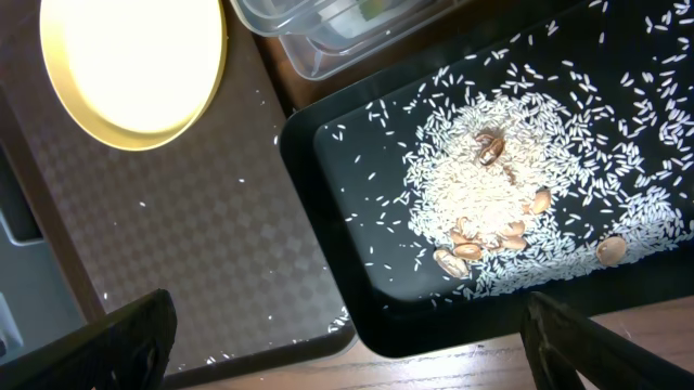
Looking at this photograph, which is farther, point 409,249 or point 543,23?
point 409,249

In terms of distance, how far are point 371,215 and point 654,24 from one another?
0.697 ft

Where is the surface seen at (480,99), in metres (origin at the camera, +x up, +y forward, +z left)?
(0.065, 0.240, -0.094)

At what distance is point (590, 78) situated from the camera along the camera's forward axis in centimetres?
22.1

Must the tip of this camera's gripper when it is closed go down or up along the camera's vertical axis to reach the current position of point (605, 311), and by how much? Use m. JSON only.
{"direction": "down", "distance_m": 0.037}

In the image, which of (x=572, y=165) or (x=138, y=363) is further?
(x=572, y=165)

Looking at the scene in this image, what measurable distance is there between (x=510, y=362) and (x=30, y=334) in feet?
1.45

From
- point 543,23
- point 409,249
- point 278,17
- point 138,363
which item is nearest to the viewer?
point 138,363

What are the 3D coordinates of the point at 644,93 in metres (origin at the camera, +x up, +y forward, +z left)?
(0.062, 0.215, -0.185)

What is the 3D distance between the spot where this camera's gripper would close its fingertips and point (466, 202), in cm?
18.4

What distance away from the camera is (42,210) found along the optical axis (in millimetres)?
367

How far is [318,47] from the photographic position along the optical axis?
262 millimetres

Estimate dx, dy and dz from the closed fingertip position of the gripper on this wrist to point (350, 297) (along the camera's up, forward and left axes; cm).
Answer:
(-4.5, 17.6, -0.6)

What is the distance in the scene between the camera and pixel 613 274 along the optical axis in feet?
0.76

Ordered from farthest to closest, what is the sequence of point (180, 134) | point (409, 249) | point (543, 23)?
point (180, 134) > point (409, 249) > point (543, 23)

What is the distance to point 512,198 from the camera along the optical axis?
244 millimetres

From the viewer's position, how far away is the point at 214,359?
13.54 inches

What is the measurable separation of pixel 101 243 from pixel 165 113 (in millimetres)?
161

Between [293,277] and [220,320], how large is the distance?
93 mm

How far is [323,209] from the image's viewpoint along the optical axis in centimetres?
27.6

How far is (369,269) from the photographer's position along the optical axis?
0.934ft

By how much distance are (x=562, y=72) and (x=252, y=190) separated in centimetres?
24.3

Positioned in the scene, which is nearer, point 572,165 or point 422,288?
point 572,165

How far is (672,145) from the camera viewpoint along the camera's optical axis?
0.21 metres

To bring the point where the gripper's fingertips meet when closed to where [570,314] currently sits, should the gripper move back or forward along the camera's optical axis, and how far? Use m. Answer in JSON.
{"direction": "back", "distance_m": 0.017}

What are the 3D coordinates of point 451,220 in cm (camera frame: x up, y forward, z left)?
(-2.0, 25.8, -7.9)

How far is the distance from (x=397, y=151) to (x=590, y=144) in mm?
125
